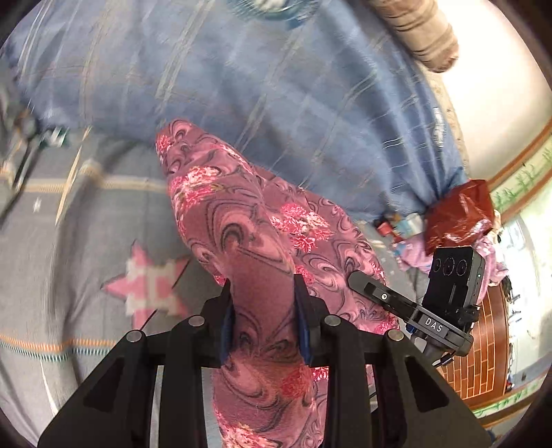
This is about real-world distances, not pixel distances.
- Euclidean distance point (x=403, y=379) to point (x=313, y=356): 3 cm
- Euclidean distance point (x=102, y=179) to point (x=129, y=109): 11 cm
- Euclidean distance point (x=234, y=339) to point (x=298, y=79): 35 cm
